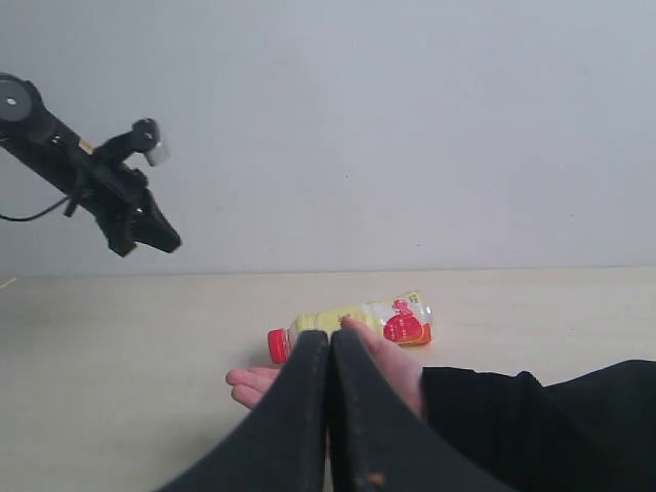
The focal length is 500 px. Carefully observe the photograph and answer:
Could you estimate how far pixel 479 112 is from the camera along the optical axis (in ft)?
2.200

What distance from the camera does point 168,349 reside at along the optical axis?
709 millimetres

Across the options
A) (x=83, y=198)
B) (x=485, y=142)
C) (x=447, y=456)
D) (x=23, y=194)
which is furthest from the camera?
(x=23, y=194)

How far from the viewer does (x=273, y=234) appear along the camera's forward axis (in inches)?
32.89

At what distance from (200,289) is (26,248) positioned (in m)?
0.382

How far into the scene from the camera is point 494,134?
680 mm

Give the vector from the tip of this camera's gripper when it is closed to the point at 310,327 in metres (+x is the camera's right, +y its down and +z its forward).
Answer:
(-0.019, 0.089, 0.481)

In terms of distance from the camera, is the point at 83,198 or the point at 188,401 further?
the point at 188,401

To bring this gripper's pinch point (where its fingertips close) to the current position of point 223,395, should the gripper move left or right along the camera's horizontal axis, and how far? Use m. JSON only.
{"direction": "left", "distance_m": 0.121}

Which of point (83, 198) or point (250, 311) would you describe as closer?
point (83, 198)

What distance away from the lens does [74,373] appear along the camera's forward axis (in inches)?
27.14

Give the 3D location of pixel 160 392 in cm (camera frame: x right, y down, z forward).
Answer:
(-20.5, 20.5, 62.8)

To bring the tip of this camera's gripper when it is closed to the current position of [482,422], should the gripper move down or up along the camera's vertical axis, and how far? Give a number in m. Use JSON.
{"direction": "down", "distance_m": 0.101}

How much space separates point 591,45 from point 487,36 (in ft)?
0.395

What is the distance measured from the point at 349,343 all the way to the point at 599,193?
687 mm

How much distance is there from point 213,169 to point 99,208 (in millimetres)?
278

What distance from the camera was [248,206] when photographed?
2.694 feet

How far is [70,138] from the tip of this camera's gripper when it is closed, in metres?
0.478

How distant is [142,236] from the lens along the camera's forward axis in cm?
56.5

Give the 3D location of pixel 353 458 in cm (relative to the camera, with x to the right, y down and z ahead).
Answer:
(0.4, 3.2, 6.9)

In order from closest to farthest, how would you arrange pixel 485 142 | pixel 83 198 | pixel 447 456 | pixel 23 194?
pixel 447 456 → pixel 83 198 → pixel 485 142 → pixel 23 194

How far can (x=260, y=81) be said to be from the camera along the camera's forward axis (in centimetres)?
71.5

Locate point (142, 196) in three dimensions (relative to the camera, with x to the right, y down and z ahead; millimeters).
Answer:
(-198, -32, 547)

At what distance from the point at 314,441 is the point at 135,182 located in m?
0.516

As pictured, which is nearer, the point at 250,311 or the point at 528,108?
the point at 528,108

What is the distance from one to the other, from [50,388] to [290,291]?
35.0 centimetres

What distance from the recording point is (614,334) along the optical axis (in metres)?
0.592
